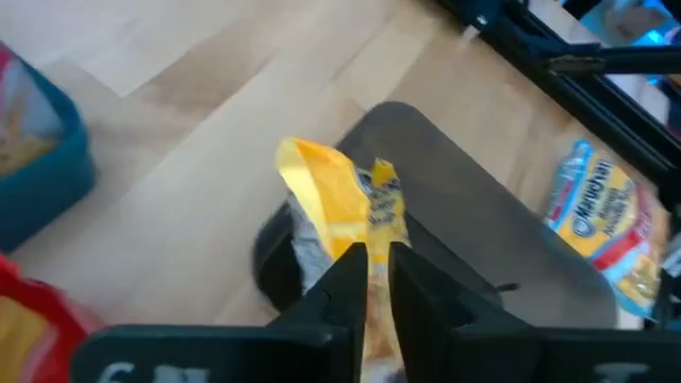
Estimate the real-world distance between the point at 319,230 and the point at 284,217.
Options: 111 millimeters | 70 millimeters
111 millimeters
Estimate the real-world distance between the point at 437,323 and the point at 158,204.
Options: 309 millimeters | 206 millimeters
206 millimeters
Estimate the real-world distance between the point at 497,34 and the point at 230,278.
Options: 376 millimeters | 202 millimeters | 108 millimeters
376 millimeters
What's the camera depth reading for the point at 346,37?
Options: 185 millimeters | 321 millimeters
321 millimeters
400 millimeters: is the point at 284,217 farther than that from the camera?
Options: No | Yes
No
